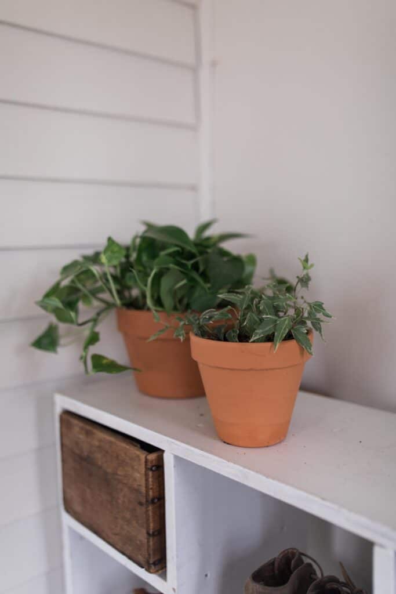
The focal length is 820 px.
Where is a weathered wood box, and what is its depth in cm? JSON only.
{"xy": [115, 488], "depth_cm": 119.1}
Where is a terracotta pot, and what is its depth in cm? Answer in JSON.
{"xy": [250, 388], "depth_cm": 105.3}
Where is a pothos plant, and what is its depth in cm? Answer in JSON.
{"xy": [142, 283], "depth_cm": 125.9}
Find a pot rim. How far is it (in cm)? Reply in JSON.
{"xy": [248, 353], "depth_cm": 103.5}
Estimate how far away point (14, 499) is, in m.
1.36
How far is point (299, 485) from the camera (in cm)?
96.8
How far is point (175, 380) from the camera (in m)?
1.29
